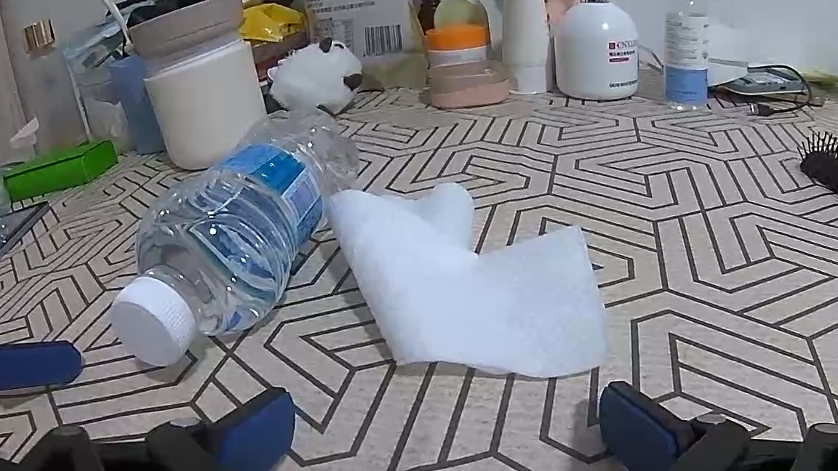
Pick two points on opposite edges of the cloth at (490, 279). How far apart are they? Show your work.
Actual span ≈ 9.3 cm
Edges: (351, 265), (598, 291)
Apparent span = √((598 − 351)² + (291 − 265)²) = 248 px
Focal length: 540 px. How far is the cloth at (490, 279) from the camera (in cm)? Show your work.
Distance = focal length × actual span / apparent span = 540 × 9.3 / 248 = 20.2 cm
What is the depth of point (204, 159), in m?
0.408
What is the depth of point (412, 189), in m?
0.322
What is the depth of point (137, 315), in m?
0.167
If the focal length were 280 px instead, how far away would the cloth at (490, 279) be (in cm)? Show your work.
Distance = focal length × actual span / apparent span = 280 × 9.3 / 248 = 10.5 cm
